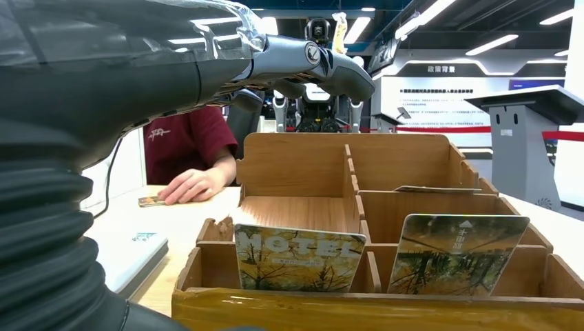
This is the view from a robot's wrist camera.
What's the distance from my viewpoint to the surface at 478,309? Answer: approx. 127 mm
